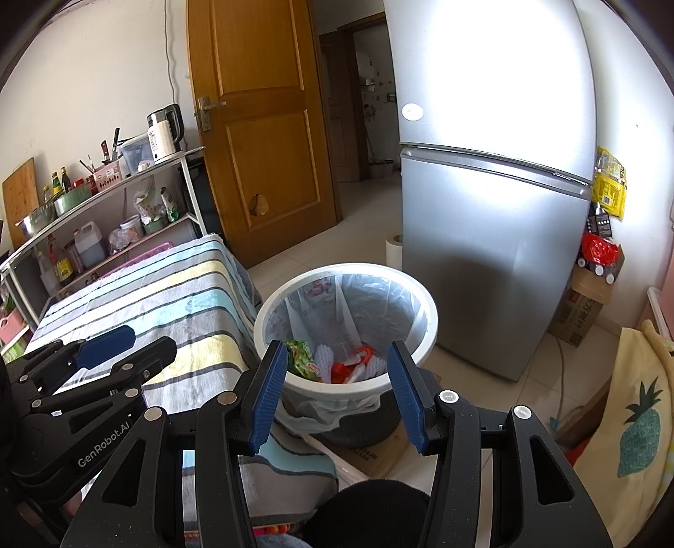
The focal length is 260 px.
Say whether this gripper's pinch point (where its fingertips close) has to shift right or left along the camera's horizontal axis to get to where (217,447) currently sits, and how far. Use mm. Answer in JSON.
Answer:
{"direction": "left", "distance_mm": 33}

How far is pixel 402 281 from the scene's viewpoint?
1.269 ft

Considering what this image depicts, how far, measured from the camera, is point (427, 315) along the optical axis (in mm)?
322

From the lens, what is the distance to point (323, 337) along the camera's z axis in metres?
0.462

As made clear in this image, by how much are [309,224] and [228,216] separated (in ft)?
1.798

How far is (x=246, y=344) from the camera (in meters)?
0.338

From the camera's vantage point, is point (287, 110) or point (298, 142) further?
point (298, 142)

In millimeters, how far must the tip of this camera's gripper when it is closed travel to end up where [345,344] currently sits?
370

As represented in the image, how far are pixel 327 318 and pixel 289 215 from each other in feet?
3.841

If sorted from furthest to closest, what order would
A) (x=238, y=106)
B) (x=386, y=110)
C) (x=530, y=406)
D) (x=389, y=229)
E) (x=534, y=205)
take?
(x=386, y=110), (x=389, y=229), (x=238, y=106), (x=530, y=406), (x=534, y=205)

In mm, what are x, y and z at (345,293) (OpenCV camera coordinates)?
(18, 17, 450)

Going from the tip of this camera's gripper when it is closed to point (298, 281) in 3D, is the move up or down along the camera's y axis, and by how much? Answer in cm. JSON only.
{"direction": "up", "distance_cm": 3.9}

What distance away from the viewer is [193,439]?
6.2cm

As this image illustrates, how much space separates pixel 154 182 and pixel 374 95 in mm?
2917

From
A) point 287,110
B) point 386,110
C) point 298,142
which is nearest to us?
point 287,110

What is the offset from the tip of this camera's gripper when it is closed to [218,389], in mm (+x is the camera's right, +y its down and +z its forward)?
(-107, 60, 77)

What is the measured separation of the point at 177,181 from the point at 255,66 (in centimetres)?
78.2

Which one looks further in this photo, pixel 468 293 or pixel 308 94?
pixel 308 94

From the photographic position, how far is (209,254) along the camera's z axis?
451 mm

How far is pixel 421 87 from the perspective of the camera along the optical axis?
1.478 ft

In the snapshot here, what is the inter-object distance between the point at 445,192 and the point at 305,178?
112.0cm

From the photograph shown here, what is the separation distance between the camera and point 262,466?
0.510 ft

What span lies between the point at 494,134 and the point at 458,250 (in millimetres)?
302

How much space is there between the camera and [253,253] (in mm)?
1428

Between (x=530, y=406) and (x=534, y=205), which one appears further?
(x=530, y=406)

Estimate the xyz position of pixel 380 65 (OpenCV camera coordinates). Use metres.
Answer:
(0.600, -2.873, 2.475)

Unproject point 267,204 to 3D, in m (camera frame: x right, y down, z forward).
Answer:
(-0.378, -0.443, 1.380)
